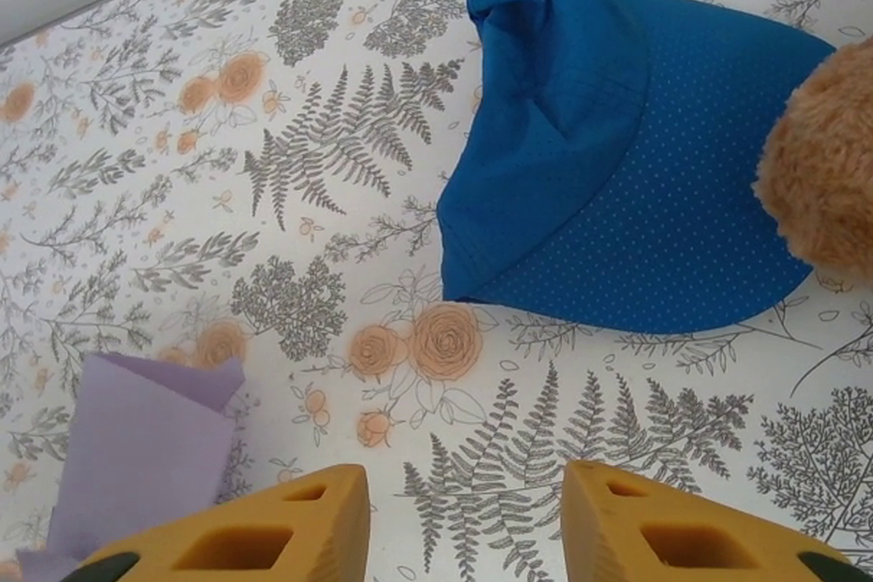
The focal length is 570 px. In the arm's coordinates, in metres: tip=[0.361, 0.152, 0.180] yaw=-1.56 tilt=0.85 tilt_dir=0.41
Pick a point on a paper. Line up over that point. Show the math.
Paper: pixel (151, 434)
Going straight down, the gripper lands at: (621, 474)
Offset right in the picture ≈ -0.232 m
Offset up in the picture ≈ 0.020 m
Picture right, in the arm's axes = (cos(yaw), sin(yaw)) = (cos(-1.56), sin(-1.56)) = (0.011, -1.000)
Picture up, in the arm's axes = (-sin(yaw), cos(yaw)) = (1.000, 0.011)
Move = offset right × picture right + offset up × picture up = -0.232 × (0.011, -1.000) + 0.020 × (1.000, 0.011) = (0.017, 0.232) m
New position = tip + move = (0.361, 0.152) + (0.017, 0.232) = (0.378, 0.384) m
Distance to move = √(0.017² + 0.232²) = 0.233 m
Lined up already (within 0.02 m)? 0.233 ≥ 0.02, so no
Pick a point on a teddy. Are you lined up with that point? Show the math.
Teddy: pixel (840, 167)
Going straight down, the gripper lands at: (621, 474)
Offset right in the picture ≈ 0.075 m
Offset up in the picture ≈ 0.074 m
Picture right, in the arm's axes = (cos(yaw), sin(yaw)) = (cos(-1.56), sin(-1.56)) = (0.011, -1.000)
Picture up, in the arm's axes = (-sin(yaw), cos(yaw)) = (1.000, 0.011)
Move = offset right × picture right + offset up × picture up = 0.075 × (0.011, -1.000) + 0.074 × (1.000, 0.011) = (0.075, -0.074) m
New position = tip + move = (0.361, 0.152) + (0.075, -0.074) = (0.436, 0.078) m
Distance to move = √(0.075² + (-0.074)²) = 0.105 m
Lined up (within 0.02 m)? 0.105 ≥ 0.02, so no
